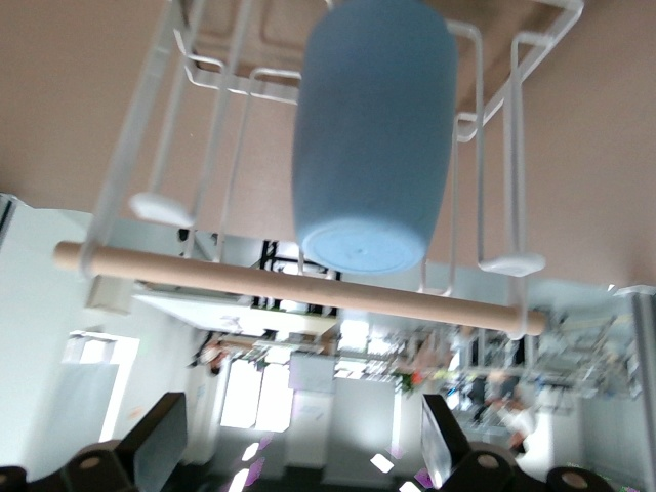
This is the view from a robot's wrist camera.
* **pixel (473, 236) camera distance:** 57.7 cm
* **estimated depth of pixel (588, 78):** 26.7 cm
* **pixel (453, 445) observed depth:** 11.4 cm
